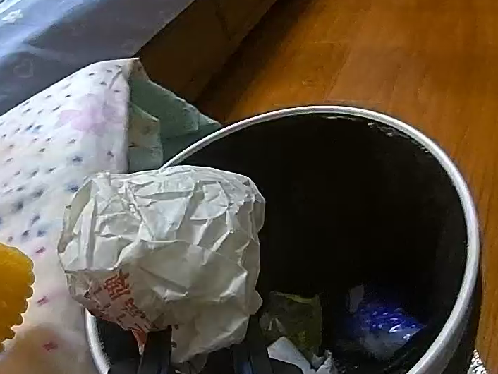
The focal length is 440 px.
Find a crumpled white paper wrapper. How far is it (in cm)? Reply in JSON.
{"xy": [166, 260], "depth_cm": 9.1}
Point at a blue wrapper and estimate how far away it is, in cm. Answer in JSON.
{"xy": [385, 320], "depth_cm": 27.4}
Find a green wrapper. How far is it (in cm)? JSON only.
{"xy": [293, 312], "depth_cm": 33.7}
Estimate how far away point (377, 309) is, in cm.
28.9
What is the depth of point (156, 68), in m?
0.993
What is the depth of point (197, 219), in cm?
9.7
